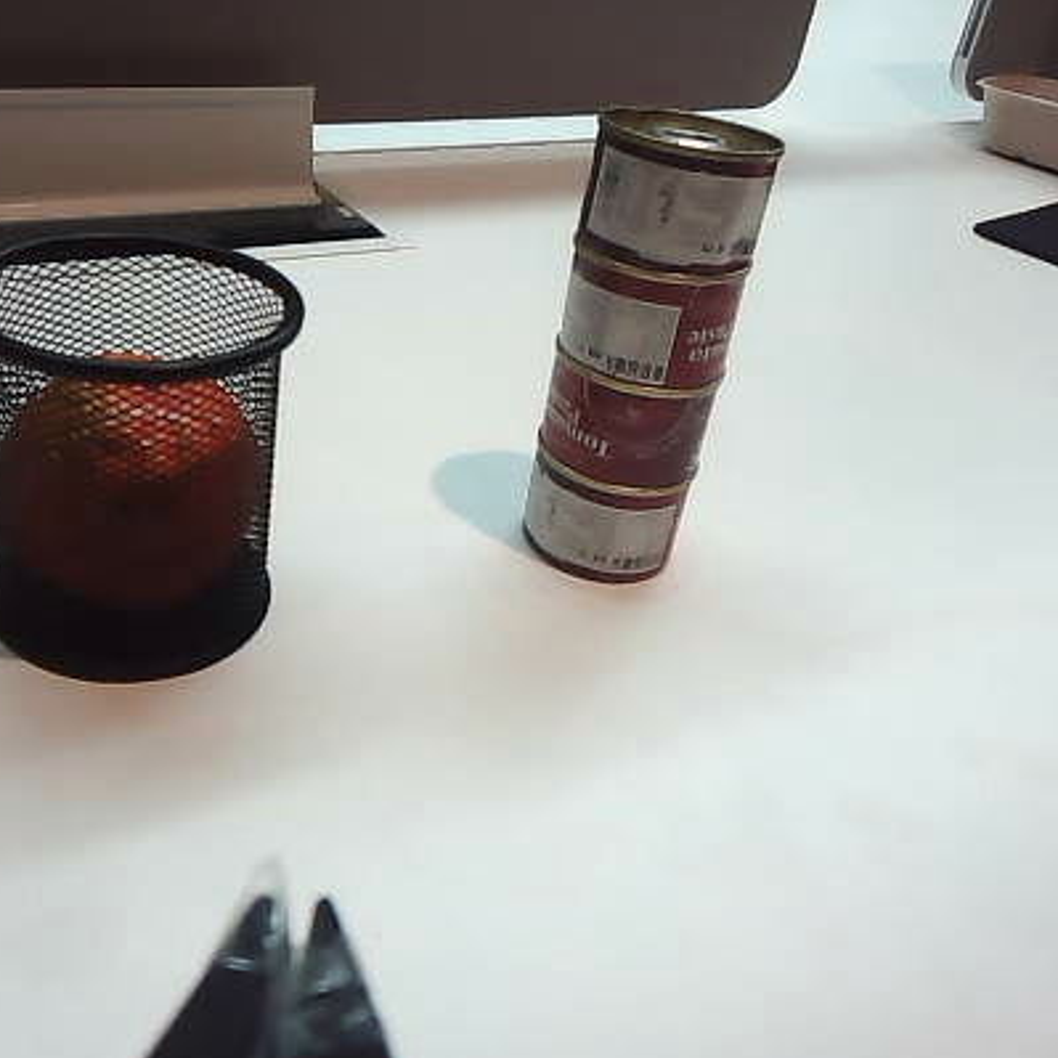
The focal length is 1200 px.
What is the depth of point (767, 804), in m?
0.32
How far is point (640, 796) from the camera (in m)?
0.32
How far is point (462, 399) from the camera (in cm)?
50.3
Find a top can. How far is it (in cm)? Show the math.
Location: (680, 181)
Opposite edges: (592, 173), (761, 206)
Size in the image = sqrt((761 - 592)^2 + (206 - 173)^2) = 172 px
Physical size: about 4.9 cm
Depth = focal length * physical size / size in the image = 1200 * 4.9 / 172 = 34.2 cm
